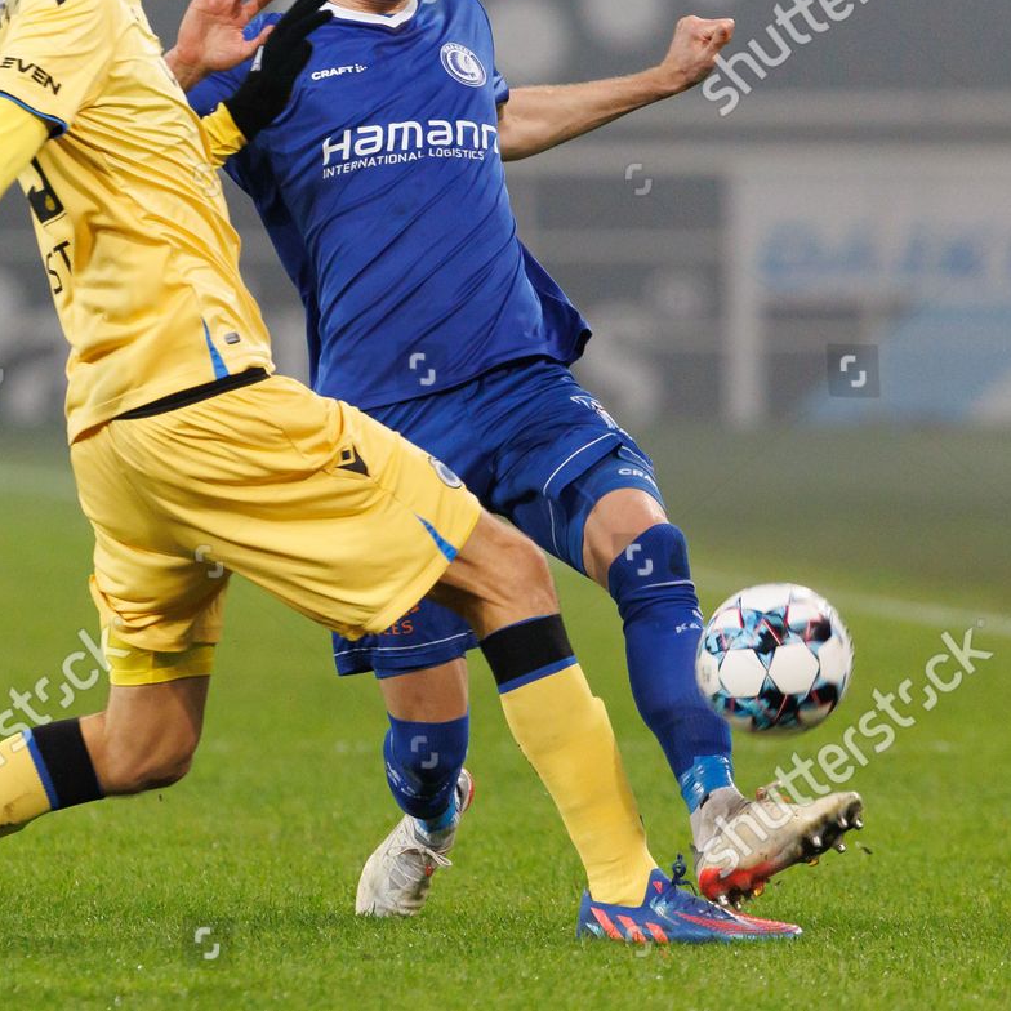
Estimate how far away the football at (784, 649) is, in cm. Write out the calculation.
Edges: (695, 661), (853, 661)
Real size ≈ 27.9 cm
Size in the image = 853 - 695 = 158 px
Focal length ≈ 5000 px
Depth = focal length · real size / size in the image = 5000 · 27.9 / 158 = 882.9 cm
